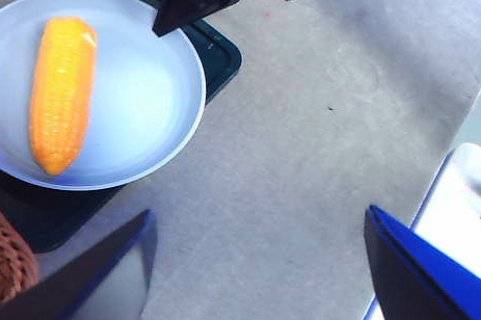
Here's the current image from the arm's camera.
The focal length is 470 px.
**Facing the lens head-on, would the corn be off to your left or right?**
right

**Looking through the wrist camera, on which side of the gripper would you find the corn: right or left?**
left

**For the slowest grab of the plate located at (166,118), should the gripper parked at the right or left edge of the picture be used?**
right

**Taking x to grow rightward, would the offset dx = x_object - x_centre for the plate located at (166,118) be negative or positive?**
negative

